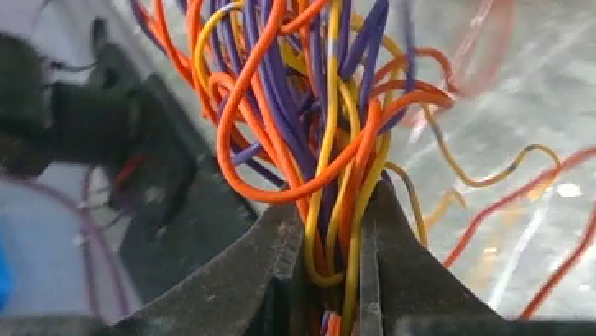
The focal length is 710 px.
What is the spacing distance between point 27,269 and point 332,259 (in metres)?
0.70

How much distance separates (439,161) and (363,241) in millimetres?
236

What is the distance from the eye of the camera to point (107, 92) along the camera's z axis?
55.0cm

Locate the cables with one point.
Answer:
[293,40]

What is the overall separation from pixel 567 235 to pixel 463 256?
0.05 metres

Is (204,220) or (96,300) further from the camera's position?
(96,300)

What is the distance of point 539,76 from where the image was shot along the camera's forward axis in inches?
11.57

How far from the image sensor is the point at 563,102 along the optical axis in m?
0.28

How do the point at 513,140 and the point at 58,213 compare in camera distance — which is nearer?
the point at 513,140

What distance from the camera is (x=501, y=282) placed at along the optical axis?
0.30m

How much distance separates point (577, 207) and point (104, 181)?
43.1 centimetres

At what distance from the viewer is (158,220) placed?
1.730 ft

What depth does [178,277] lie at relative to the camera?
19.86 inches

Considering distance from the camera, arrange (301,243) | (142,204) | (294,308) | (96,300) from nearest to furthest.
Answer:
(294,308)
(301,243)
(142,204)
(96,300)

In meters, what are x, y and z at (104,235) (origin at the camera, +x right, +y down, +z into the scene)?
(-0.155, 0.053, 0.602)

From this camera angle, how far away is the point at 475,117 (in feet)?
1.05

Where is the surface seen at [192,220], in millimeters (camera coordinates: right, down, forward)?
(-70, 35, 500)

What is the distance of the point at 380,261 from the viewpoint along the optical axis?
0.10m
